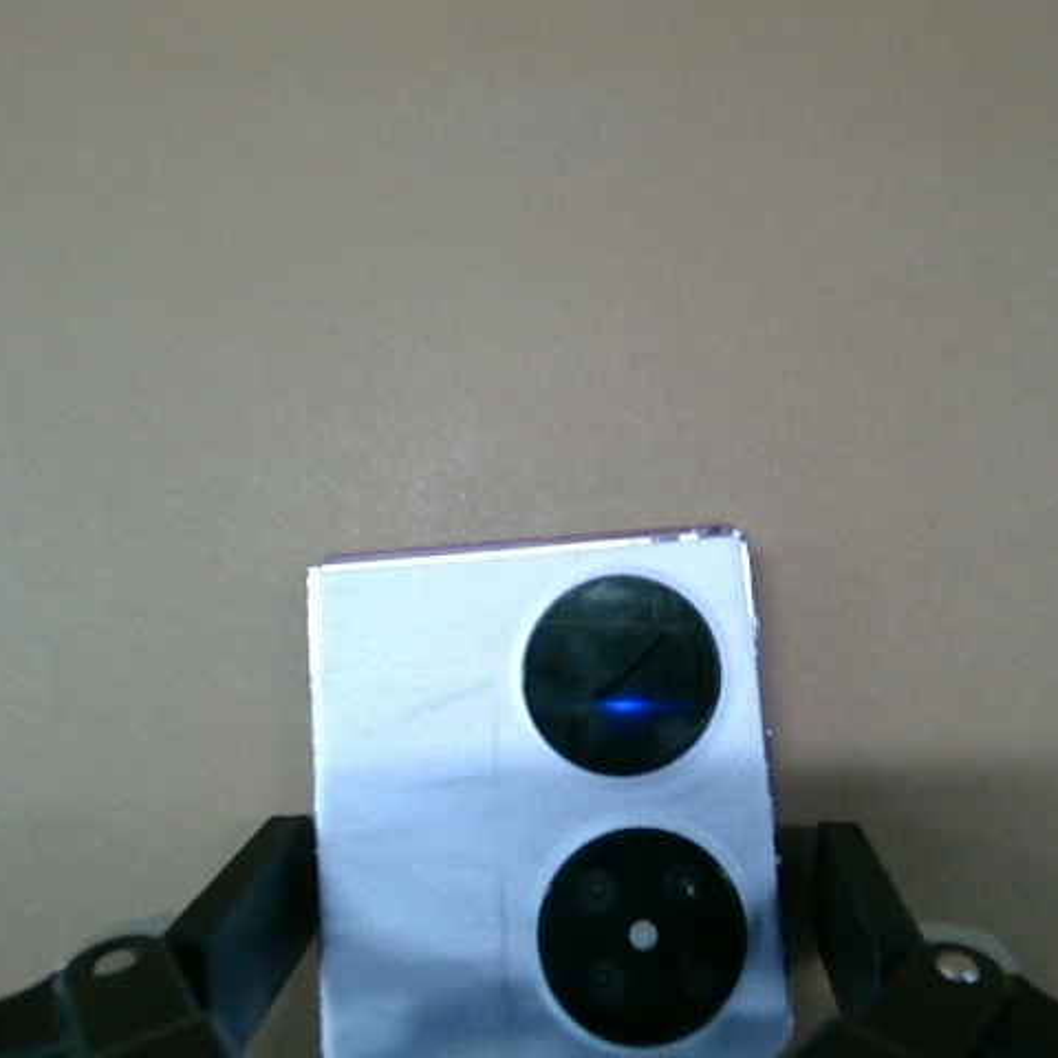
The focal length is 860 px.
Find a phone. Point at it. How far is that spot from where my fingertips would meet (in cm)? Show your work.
Where the fingertips would meet: pixel (573, 843), depth ~ 16.4 cm
Phone: pixel (547, 816), depth ~ 13.8 cm
Forward = object depth - fingertip depth = 13.8 - 16.4 = -2.6 cm
Right of the fingertips ~ -0.2 cm
Down from the fingertips ~ -1.4 cm
Distance = sqrt(forward**2 + right**2 + down**2) = sqrt((-2.6)**2 + (-0.2)**2 + (-1.4)**2) = 3.0 cm
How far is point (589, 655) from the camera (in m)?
0.141
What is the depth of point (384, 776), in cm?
13.9
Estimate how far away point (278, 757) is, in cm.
15.5
